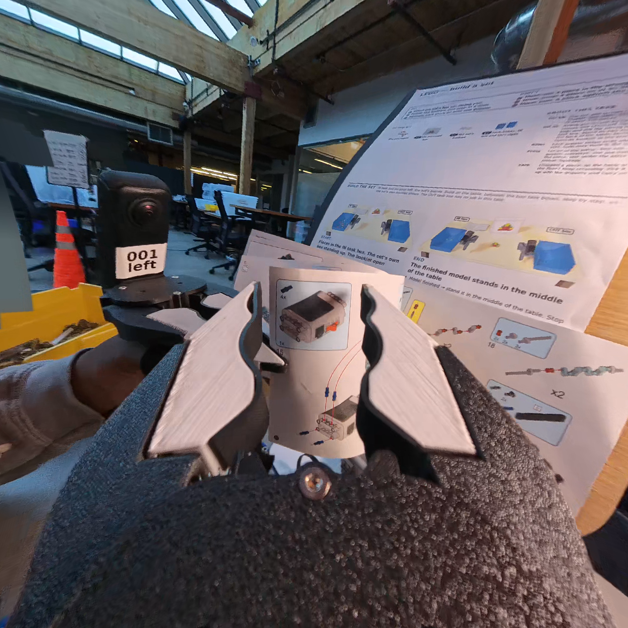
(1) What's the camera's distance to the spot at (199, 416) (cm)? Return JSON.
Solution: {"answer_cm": 6.8}
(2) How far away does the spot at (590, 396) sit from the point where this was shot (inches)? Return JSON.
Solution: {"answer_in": 6.6}
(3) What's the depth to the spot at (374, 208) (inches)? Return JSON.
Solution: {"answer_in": 12.4}
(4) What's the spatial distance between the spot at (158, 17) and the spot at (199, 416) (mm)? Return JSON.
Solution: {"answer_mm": 6216}
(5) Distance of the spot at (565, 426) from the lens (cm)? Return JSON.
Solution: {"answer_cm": 17.0}
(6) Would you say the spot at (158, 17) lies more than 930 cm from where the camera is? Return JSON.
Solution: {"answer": false}
